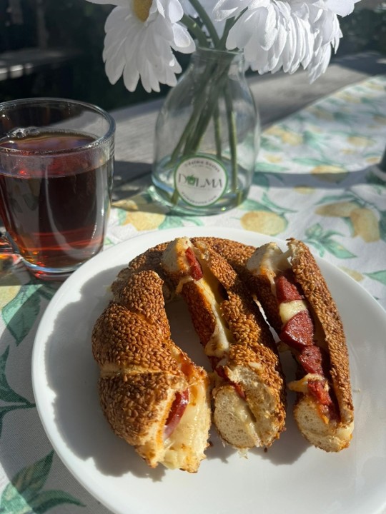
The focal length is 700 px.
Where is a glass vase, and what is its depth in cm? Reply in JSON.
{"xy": [207, 137], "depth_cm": 47.7}
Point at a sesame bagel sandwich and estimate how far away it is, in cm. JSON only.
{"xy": [230, 344], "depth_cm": 34.6}
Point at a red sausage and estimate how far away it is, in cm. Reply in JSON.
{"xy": [298, 330], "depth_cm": 34.8}
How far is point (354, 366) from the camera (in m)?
0.36
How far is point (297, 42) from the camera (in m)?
0.37
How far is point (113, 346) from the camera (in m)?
0.33
